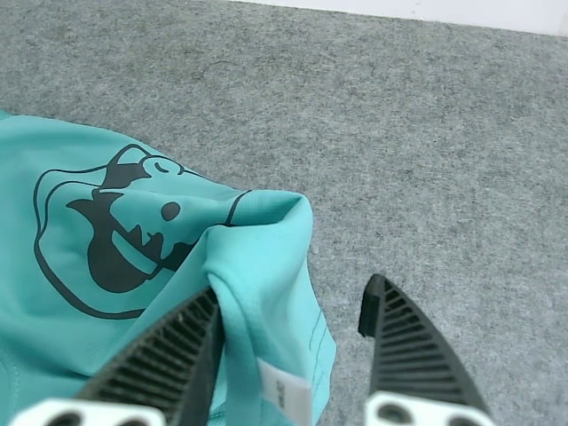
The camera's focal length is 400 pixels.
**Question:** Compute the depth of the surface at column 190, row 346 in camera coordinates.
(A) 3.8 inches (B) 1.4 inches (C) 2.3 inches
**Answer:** A

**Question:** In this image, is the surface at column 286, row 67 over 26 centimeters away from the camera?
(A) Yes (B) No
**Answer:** A

